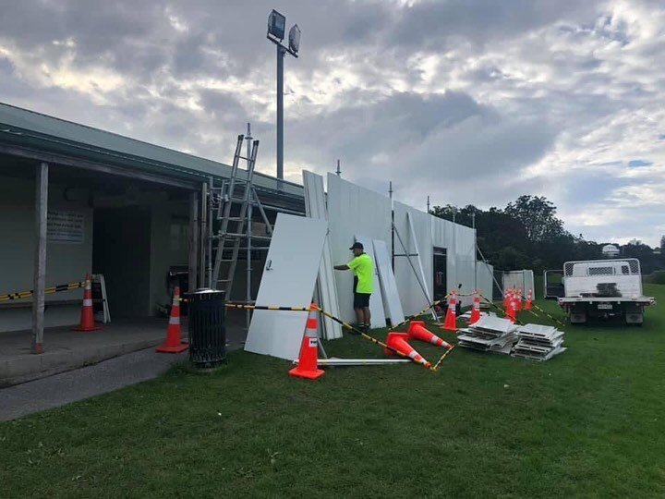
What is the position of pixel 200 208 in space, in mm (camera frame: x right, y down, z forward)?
(-2537, -792, 8836)

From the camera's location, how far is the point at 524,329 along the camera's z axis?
8.16 meters

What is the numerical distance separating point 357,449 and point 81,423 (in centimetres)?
264

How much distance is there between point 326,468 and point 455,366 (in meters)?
3.90

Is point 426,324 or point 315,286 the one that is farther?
point 426,324

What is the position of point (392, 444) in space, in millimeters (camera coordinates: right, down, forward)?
(518, 1698, 3984)

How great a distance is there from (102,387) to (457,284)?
14.5 m

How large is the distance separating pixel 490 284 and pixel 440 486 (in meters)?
21.1

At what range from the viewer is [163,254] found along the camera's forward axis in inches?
457

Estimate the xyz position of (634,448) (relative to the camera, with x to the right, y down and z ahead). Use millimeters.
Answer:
(2673, 1759, 4051)

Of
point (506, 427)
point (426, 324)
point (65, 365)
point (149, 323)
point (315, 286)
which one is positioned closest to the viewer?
point (506, 427)

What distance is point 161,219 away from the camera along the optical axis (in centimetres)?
1148

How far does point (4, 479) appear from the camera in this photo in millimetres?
3309

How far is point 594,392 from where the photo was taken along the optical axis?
19.3ft

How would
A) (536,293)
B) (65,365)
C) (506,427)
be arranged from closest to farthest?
(506,427) < (65,365) < (536,293)

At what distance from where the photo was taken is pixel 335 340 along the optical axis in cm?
856

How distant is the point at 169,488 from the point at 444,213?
51174 mm

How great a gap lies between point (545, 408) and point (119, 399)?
4.68 metres

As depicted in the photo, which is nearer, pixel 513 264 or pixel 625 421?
pixel 625 421

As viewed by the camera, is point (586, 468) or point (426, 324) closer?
point (586, 468)

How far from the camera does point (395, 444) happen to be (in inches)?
157

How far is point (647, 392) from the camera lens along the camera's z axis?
19.3 feet

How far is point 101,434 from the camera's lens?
410cm
